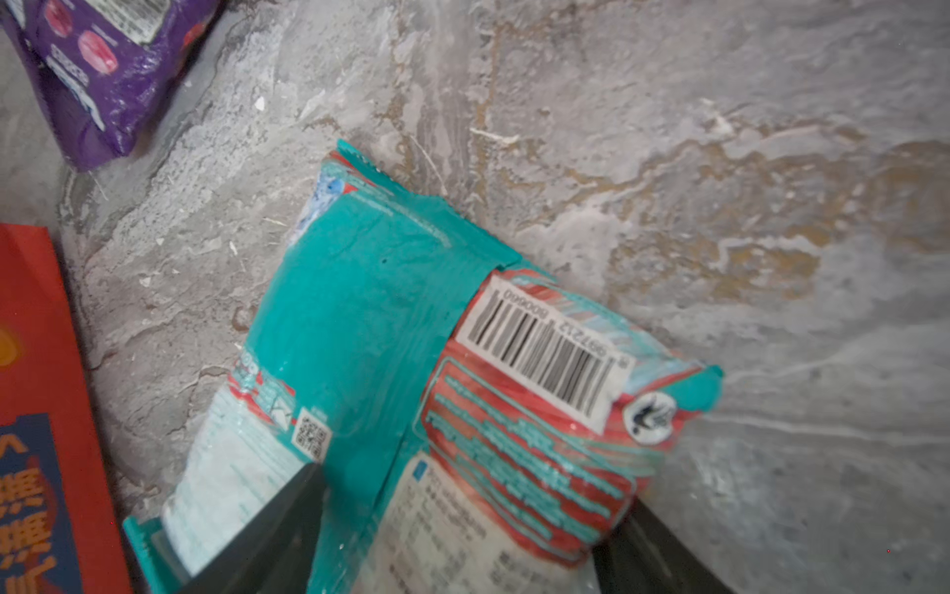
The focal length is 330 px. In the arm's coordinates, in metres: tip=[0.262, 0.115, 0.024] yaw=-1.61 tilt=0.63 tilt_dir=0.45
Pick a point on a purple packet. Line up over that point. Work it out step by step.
Purple packet: at (104, 52)
Spot straight below the gripper: (447, 481)
Offset right in the picture ≈ -0.147 m
Offset up in the picture ≈ 0.149 m
Picture right, in the arm's axes = (cos(yaw), sin(yaw)) = (cos(-1.61), sin(-1.61)) = (-0.039, -0.999)
Picture up, in the arm's axes = (-sin(yaw), cos(yaw)) = (0.999, -0.039)
Move = offset right × picture right + offset up × picture up = -0.147 × (-0.039, -0.999) + 0.149 × (0.999, -0.039) = (0.155, 0.141) m
New position = tip + move = (0.262, 0.115) + (0.155, 0.141) = (0.417, 0.256) m
Distance to move = √(0.155² + 0.141²) = 0.210 m
Lined up already (within 0.02 m)? 0.210 ≥ 0.02, so no
